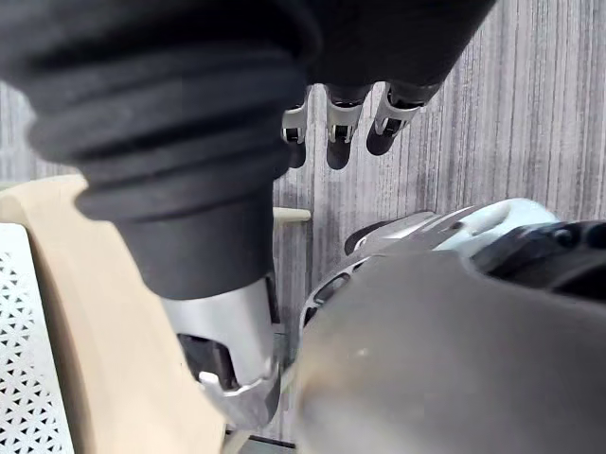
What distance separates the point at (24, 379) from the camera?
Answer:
9 inches
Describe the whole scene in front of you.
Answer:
Parts of a robotic hand, with ribbed black coverings and silver fingertips, take up much of the view. Behind them is a grey surface with a streaked, wood-like pattern. At the lower left there is a smooth beige object beside a white piece patterned with small triangular holes.
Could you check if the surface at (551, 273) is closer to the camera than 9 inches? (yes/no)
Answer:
yes
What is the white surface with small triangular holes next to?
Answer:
A smooth beige surface
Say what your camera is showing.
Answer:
Black and silver robotic fingers fill much of a close-up view, with a grey streaked surface, a smooth beige object and a white perforated piece beyond them.
